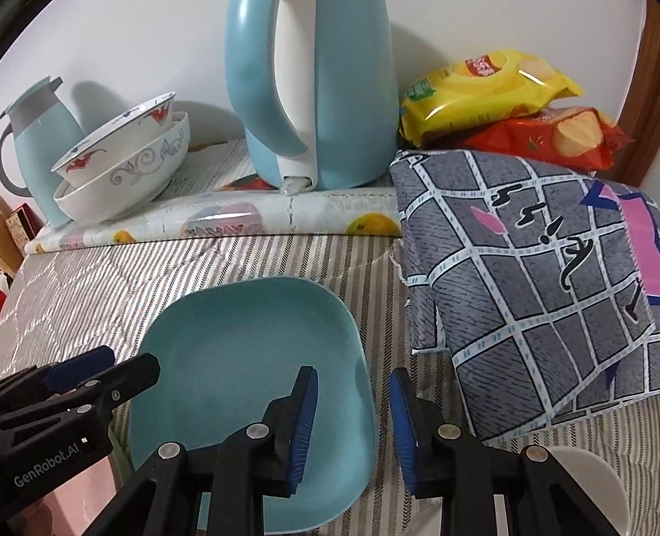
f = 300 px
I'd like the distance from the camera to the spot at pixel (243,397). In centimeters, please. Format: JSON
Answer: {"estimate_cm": 15.1}
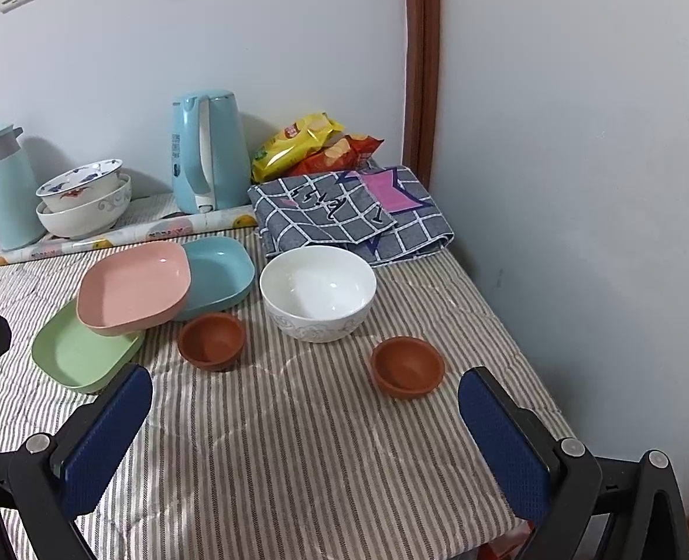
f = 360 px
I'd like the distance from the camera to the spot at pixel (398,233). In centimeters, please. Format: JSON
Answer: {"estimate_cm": 51.5}
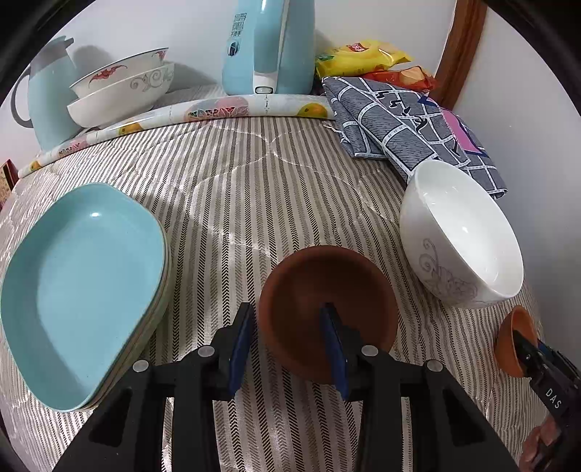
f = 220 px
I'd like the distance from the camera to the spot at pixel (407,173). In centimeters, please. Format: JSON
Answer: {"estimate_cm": 16.6}
